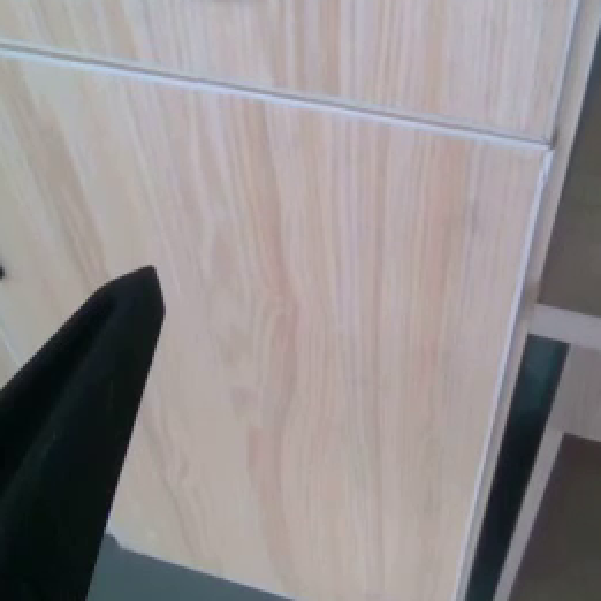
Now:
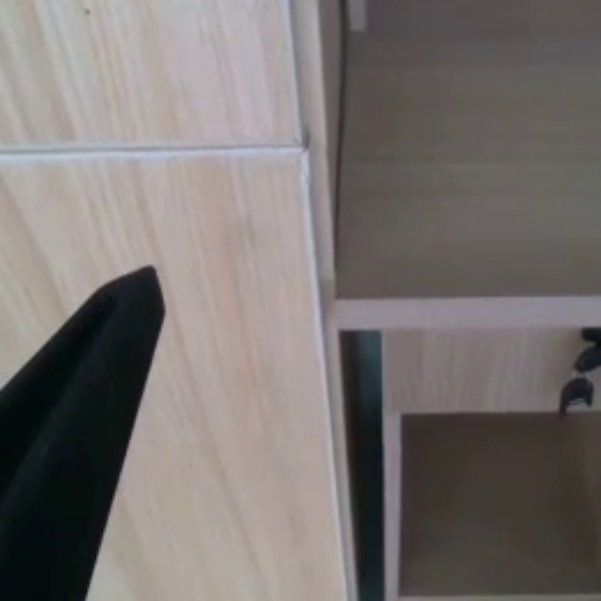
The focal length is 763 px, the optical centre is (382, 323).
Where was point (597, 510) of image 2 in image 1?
out of view
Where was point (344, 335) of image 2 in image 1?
[530, 340]
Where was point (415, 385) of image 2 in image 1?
[589, 408]
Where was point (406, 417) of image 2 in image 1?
[568, 438]
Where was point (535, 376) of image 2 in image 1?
out of view
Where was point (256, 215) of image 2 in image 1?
[484, 202]
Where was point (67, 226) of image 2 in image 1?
[307, 174]
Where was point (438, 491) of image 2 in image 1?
[571, 522]
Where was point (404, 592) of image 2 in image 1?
out of view
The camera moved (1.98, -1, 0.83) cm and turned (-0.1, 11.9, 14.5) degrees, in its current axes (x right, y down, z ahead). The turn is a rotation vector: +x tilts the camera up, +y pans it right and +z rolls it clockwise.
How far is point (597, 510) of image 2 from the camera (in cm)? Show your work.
Match in image 1: out of view, so can't triangulate
Depth: about 95.3 cm
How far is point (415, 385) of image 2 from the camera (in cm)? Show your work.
Match in image 1: (589, 408)
Lens distortion: small
Corrected for the turn = (589, 408) rotated by (0.1, -11.9, -14.5) degrees = (441, 371)
Disparity in x = 441 - 415 = 26 px
Pixels from centre = 441 - 382 = 59 px
Depth = (focal length * move right - pixels from centre * move ahead) / disparity = (763 * 1.98 - 59 * 0.83) / 26 = (1510.74 - 48.97) / 26 = 1461.77 / 26 = 56.2 cm
